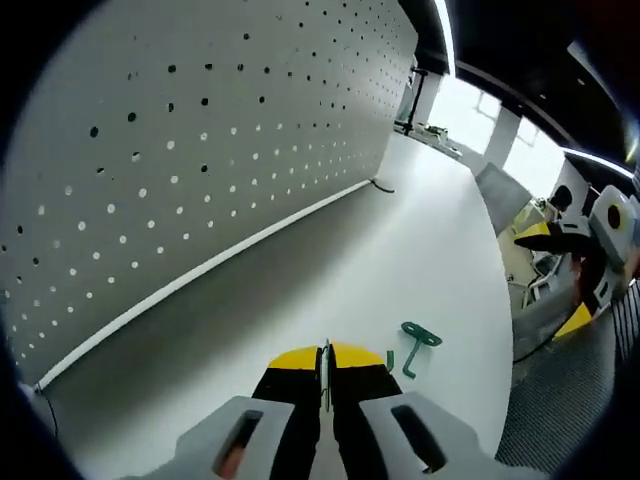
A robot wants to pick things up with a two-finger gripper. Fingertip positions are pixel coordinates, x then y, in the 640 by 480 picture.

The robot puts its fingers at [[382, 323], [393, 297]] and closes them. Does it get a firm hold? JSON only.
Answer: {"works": false, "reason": "misses"}

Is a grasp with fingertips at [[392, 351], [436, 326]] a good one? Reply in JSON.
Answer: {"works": true}

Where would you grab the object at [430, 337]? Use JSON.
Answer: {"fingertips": [[399, 347], [432, 330]]}

